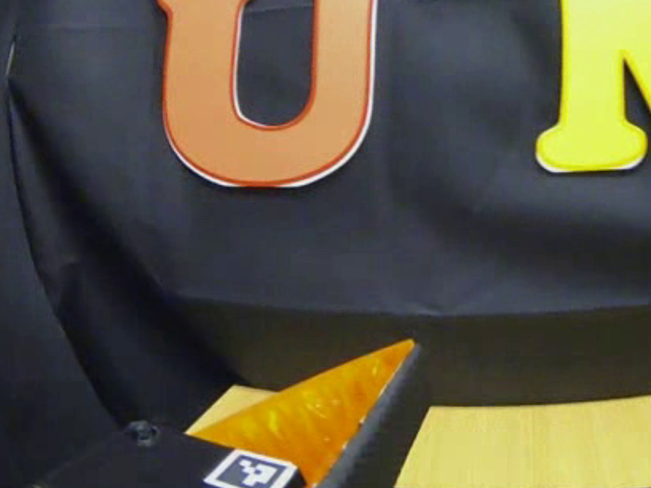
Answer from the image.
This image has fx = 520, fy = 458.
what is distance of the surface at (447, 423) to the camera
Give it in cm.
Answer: ~65.4 cm
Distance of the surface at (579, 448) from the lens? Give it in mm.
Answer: ~533 mm
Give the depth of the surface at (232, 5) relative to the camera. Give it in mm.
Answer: ~546 mm
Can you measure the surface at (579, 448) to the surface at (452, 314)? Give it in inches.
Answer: ~9.9 in
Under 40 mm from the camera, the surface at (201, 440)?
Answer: No
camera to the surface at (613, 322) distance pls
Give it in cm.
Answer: ~51.0 cm
